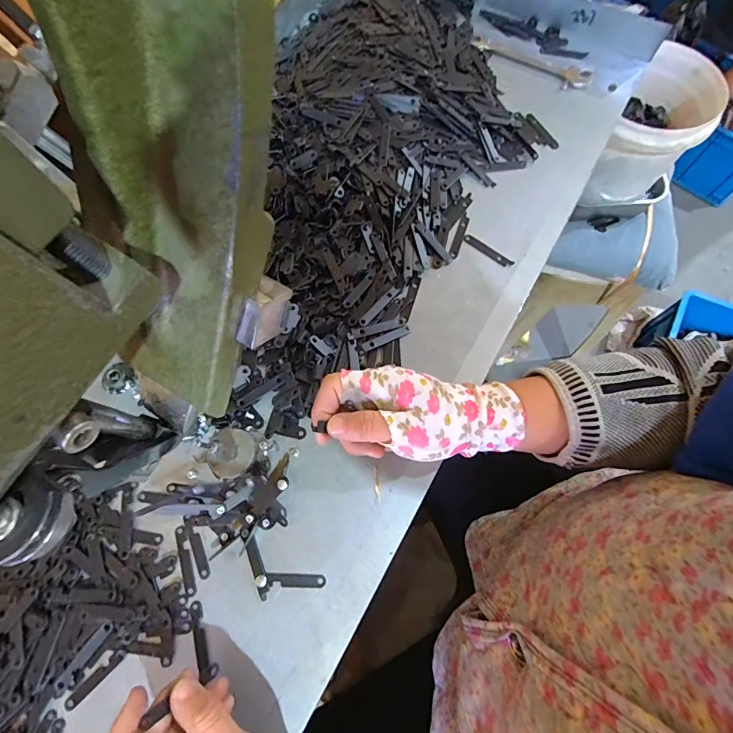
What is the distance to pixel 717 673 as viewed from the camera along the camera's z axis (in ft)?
0.526

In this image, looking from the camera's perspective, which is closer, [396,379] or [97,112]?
[97,112]

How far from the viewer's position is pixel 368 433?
0.262m

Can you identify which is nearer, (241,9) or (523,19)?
(241,9)

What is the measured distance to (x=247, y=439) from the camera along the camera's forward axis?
328mm

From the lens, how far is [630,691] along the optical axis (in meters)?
0.189

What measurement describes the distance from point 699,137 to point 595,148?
0.830 feet

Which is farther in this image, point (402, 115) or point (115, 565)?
point (402, 115)

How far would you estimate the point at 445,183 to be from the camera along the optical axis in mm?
404

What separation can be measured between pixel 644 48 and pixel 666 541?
53.9 centimetres

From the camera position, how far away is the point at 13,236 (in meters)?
0.075

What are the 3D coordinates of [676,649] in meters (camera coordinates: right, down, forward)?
(0.139, 0.127, 0.177)

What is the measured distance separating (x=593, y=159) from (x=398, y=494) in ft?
1.295

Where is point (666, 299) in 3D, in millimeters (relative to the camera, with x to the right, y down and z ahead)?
(924, -208, 1216)

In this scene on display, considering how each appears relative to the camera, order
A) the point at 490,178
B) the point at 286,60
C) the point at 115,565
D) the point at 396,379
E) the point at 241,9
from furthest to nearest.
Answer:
the point at 286,60 → the point at 490,178 → the point at 115,565 → the point at 396,379 → the point at 241,9

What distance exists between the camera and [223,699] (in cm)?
25.3

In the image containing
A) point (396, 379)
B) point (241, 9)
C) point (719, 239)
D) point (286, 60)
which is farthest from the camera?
point (719, 239)

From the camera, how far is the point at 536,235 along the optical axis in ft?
1.263

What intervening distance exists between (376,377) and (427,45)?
41.6cm

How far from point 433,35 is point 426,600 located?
724 millimetres

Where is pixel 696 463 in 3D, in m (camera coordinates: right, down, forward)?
(0.224, 0.066, 0.268)

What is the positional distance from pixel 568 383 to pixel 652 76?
64.7 centimetres

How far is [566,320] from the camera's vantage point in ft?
3.914
